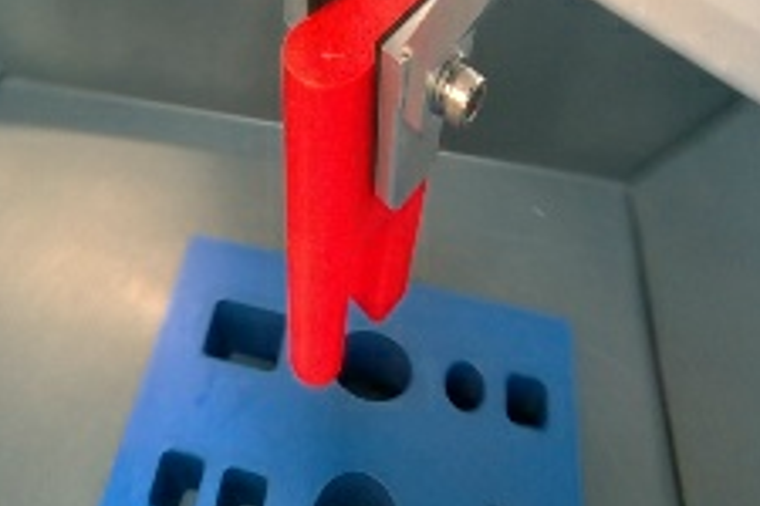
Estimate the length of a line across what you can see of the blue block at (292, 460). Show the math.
Real size ≈ 23.0 cm
Opposite edges: (116, 460), (575, 460)
Size in the image = 575 - 116 = 459 px
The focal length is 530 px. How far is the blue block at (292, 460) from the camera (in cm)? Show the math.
Depth = focal length · real size / size in the image = 530 · 23.0 / 459 = 26.6 cm
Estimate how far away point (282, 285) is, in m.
0.31
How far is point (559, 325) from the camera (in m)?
0.30
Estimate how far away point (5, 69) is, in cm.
45.2
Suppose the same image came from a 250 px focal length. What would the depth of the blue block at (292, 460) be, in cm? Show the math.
Depth = focal length · real size / size in the image = 250 · 23.0 / 459 = 12.5 cm
